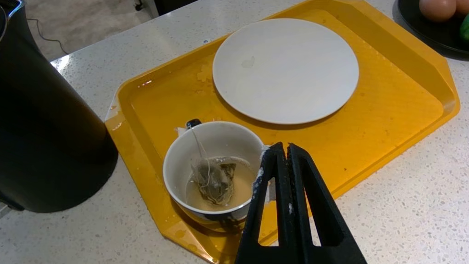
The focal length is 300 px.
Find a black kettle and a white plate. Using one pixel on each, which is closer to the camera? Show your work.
Black kettle: pixel (40, 151), depth ≈ 26.6 cm
White plate: pixel (287, 68), depth ≈ 42.2 cm
Comparison: 26.6 < 42.2
Closer: black kettle
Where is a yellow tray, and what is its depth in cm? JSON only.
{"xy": [403, 102], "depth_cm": 40.6}
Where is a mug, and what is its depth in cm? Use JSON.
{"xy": [228, 140], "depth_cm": 28.4}
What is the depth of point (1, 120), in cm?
22.8
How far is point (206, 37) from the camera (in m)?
0.47
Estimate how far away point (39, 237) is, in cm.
31.8
